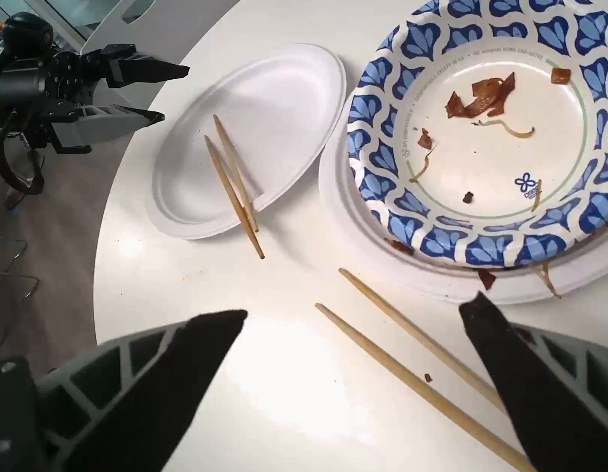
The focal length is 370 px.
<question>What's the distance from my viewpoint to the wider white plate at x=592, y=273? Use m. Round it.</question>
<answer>Its depth is about 0.17 meters.</answer>
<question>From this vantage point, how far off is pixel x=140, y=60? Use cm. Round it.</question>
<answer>Its depth is about 36 centimeters.</answer>
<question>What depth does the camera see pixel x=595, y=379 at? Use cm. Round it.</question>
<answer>The depth is 6 centimeters.</answer>
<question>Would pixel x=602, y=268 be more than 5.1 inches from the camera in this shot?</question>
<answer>yes</answer>
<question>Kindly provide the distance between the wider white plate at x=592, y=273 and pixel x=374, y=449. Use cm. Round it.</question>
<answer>15 centimeters</answer>
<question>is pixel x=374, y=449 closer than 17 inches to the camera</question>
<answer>yes</answer>
